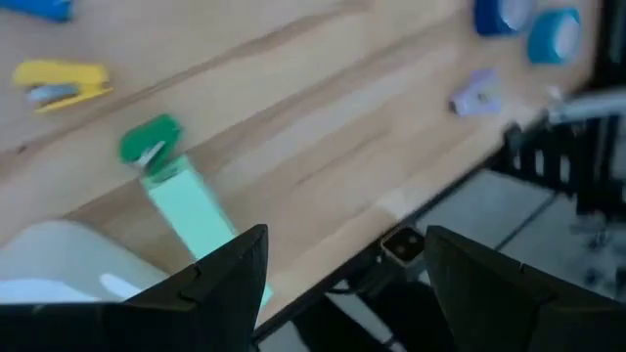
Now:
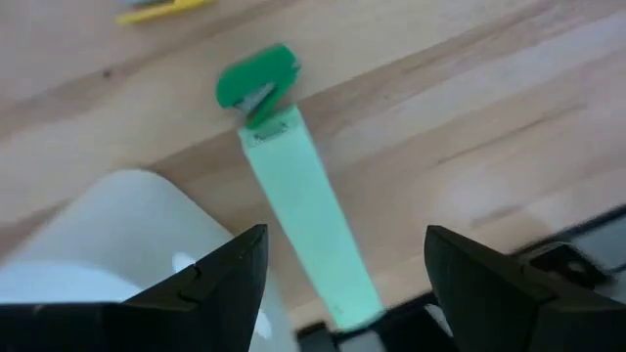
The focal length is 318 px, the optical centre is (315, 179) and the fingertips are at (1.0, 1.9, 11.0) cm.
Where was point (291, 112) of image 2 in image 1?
[180, 160]
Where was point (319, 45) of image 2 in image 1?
[194, 111]
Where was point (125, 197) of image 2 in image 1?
[49, 240]
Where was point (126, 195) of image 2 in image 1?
[49, 238]
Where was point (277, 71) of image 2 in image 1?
[164, 133]
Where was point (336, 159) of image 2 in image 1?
[224, 189]
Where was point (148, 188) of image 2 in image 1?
[66, 233]
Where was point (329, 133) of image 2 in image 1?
[215, 170]
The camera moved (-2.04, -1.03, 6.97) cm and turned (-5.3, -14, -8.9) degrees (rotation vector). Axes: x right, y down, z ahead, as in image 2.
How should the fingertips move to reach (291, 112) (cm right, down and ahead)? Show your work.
Match in image 1: (180, 160)
Lens distortion: small, but the shift is too small to rely on once the turn is undone
Estimated depth ≈ 15.6 cm
Right of the camera = (x − centre x) × depth / focal length = (291 − 315) × 15.6 / 318 = -1.2 cm
Down from the camera = (y − centre y) × depth / focal length = (112 − 179) × 15.6 / 318 = -3.3 cm
From the fingertips = (right, down, depth) − fingertips = (-1.2, -3.3, 15.6) − (1.0, 1.9, 11.0) = (-2.2, -5.2, 4.6) cm
Between the fingers? no
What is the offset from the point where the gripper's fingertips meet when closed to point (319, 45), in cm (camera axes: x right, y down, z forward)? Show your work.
Match in image 1: (194, 111)
Lens distortion: small
Without the rotation = (194, 111) rotated by (5.3, 14, 8.9) degrees = (288, 73)
Shift in x = 288 − 319 = -31 px
Pixels from centre = 288 − 315 = -27 px
Depth = (focal length × move right − pixels from centre × move ahead) / shift = (318 × (-2.04) − (-27) × 6.97) / (-31) = (-648.72 − (-188.19)) / (-31) = -460.53 / (-31) = 14.9 cm
Right of the camera = (x − centre x) × depth / focal length = (319 − 315) × 14.9 / 318 = 0.2 cm
Down from the camera = (y − centre y) × depth / focal length = (45 − 179) × 14.9 / 318 = -6.3 cm
From the fingertips = (right, down, depth) − fingertips = (0.2, -6.3, 14.9) − (1.0, 1.9, 11.0) = (-0.8, -8.2, 3.9) cm
Between the fingers? no
